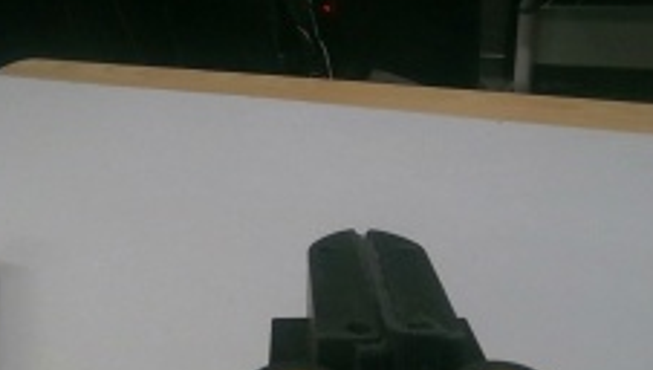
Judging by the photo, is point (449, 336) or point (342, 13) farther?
point (342, 13)

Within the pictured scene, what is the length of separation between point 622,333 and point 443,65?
1894 millimetres

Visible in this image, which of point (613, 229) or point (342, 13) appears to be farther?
point (342, 13)

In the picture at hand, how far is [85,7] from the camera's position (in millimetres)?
1572

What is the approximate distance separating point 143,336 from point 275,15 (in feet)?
5.342

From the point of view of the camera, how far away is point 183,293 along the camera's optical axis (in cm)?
30.7

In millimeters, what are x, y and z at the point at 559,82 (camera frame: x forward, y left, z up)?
(1874, -666, 290)

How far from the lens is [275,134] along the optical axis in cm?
47.0

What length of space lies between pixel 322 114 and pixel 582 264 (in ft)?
0.809

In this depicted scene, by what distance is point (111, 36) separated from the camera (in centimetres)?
162.7

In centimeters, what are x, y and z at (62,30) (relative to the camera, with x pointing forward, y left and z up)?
(157.7, 66.3, 38.5)

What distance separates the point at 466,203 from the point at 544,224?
4.4cm

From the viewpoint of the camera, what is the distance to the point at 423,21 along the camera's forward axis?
2062mm

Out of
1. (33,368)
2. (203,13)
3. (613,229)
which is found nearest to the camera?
(33,368)

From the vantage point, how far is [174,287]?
31.2 centimetres

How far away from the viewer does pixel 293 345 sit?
0.279 ft

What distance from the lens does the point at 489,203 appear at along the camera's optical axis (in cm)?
36.1

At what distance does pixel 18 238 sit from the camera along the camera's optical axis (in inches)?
14.36

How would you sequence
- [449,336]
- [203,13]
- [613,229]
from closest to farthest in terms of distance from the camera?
1. [449,336]
2. [613,229]
3. [203,13]

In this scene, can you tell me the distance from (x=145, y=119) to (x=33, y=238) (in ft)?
0.574

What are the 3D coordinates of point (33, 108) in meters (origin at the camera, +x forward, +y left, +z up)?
(0.568, 0.268, 0.070)

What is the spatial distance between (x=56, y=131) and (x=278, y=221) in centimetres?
25.3

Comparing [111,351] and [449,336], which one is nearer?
[449,336]
